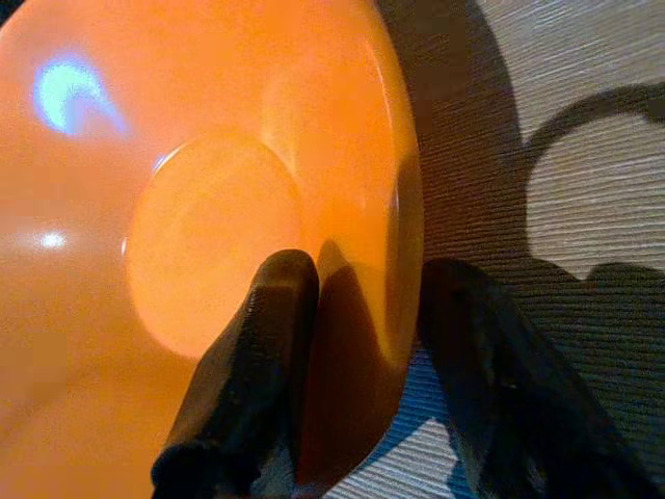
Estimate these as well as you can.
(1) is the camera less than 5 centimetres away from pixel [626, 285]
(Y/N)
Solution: N
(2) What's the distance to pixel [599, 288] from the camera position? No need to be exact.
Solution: 9 centimetres
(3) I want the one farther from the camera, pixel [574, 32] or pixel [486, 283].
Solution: pixel [574, 32]
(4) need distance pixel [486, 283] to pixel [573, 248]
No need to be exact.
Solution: 3 centimetres
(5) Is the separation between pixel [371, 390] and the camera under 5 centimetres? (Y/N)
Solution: N
